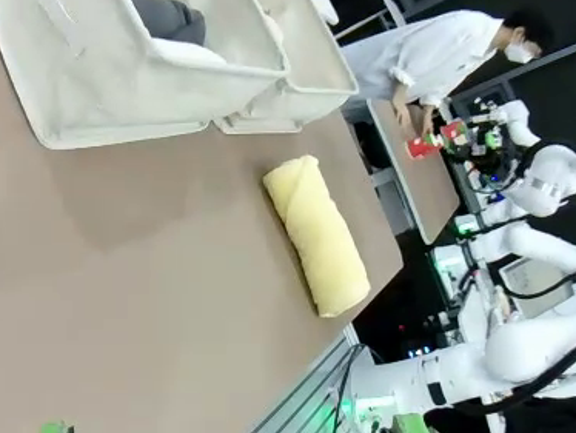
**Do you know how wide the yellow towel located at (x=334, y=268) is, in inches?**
2.9

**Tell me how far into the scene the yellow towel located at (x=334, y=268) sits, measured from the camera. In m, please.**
0.723

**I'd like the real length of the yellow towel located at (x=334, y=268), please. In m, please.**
0.208

